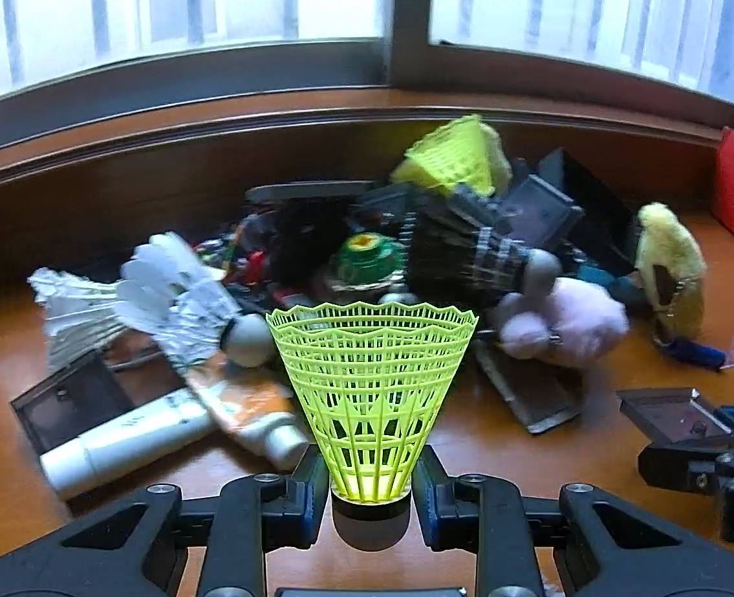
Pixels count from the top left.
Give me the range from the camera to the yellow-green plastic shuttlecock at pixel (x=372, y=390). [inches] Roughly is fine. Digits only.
5
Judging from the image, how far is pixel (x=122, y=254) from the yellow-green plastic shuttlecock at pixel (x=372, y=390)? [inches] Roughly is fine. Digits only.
12
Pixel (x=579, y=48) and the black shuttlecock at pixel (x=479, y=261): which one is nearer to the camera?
black shuttlecock at pixel (x=479, y=261)
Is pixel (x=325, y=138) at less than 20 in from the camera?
Yes.
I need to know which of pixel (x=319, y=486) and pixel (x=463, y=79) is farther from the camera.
pixel (x=463, y=79)
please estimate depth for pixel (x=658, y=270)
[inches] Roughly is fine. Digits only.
11
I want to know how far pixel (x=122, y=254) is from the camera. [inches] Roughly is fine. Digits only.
14
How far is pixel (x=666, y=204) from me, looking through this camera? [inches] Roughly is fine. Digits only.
20
